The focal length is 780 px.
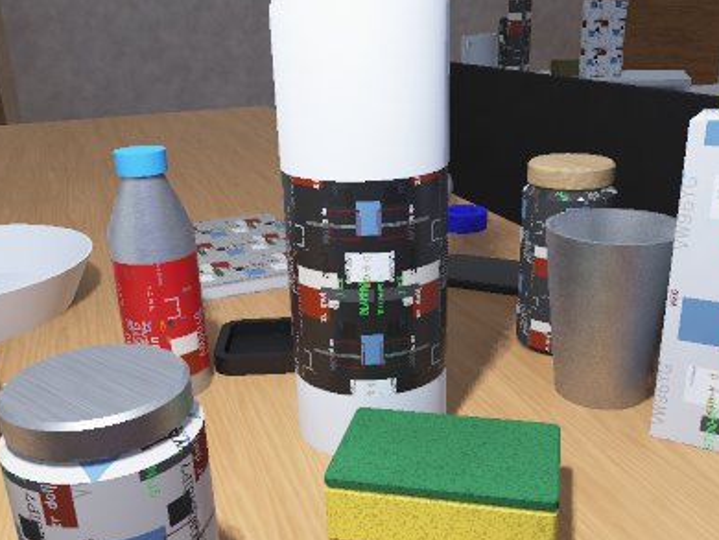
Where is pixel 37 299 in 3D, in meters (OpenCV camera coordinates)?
(-0.250, 0.024, 0.607)

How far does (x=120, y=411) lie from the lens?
253mm

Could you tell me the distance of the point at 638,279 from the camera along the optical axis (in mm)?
431

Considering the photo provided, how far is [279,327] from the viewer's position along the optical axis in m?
0.59

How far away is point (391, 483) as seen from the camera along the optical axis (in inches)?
13.39

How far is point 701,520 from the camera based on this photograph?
0.36 meters

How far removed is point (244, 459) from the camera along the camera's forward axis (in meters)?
0.43

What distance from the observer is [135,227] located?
1.520 ft

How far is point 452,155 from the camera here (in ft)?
5.60

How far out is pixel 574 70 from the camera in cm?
193.4

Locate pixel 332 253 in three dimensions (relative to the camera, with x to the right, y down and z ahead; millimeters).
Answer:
(-13, -8, 390)

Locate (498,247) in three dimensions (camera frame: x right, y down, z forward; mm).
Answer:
(141, -21, 792)
